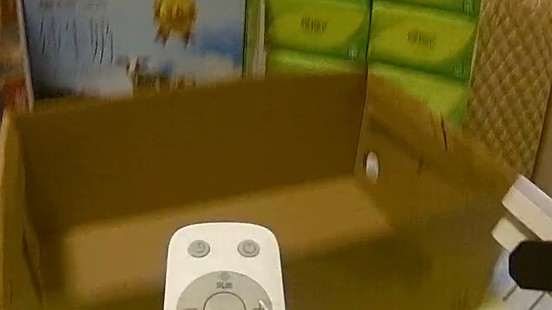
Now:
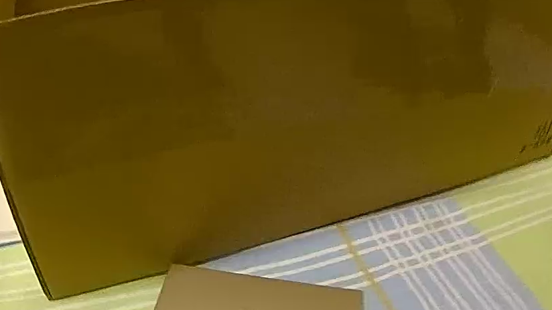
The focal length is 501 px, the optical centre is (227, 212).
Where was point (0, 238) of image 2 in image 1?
out of view
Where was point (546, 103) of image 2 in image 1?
[457, 283]
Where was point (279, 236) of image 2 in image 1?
out of view
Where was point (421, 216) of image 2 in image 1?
out of view
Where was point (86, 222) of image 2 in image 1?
out of view
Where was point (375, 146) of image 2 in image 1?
out of view
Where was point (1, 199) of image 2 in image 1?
out of view
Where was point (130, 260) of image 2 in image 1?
out of view
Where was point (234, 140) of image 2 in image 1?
out of view
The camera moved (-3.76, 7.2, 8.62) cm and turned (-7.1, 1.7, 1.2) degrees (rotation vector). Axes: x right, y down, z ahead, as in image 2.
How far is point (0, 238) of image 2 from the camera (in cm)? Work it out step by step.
In image 1: out of view, so can't triangulate
Depth ≈ 23.8 cm
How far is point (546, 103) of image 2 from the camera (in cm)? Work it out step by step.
In image 1: (457, 283)
Lens distortion: too large to triangulate
Depth ≈ 25.2 cm
